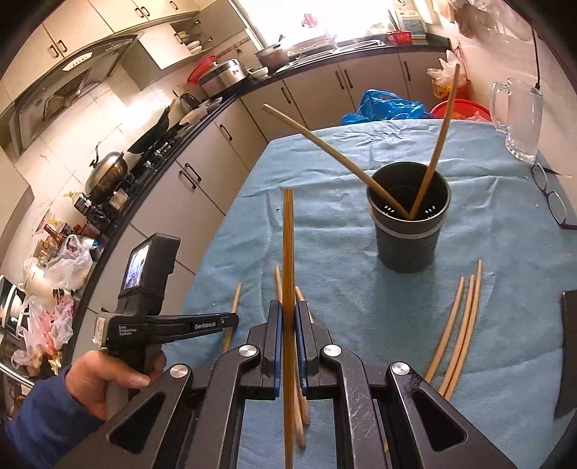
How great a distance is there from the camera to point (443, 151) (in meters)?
0.294

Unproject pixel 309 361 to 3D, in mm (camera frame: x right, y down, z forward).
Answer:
(9, 39, 69)

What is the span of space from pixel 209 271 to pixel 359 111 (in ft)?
2.639

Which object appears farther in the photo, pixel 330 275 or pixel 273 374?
pixel 330 275

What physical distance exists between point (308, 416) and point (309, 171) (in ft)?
1.308

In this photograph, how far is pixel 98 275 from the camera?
62.3cm

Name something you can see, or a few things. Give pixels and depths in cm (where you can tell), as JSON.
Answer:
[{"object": "red basin", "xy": [458, 108]}, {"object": "towel", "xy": [361, 303], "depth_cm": 23.4}, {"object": "bright blue plastic bag", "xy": [386, 108], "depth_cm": 60.5}, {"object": "cabinet doors", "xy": [314, 97], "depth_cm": 115.3}, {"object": "sleeve", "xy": [40, 426]}, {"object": "utensil holder", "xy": [409, 231], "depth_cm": 16.6}]

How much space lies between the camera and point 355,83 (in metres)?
0.984

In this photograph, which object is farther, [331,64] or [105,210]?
[331,64]

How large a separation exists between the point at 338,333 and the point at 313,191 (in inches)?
9.52

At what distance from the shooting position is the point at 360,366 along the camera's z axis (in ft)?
0.206

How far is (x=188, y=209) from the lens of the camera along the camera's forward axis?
3.313 feet

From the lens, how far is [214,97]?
127.0cm

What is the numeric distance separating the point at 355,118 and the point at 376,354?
2.510ft

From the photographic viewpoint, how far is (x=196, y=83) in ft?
4.466

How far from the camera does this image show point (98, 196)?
0.760 metres

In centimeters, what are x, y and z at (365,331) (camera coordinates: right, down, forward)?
(8.6, 8.7, 21.5)
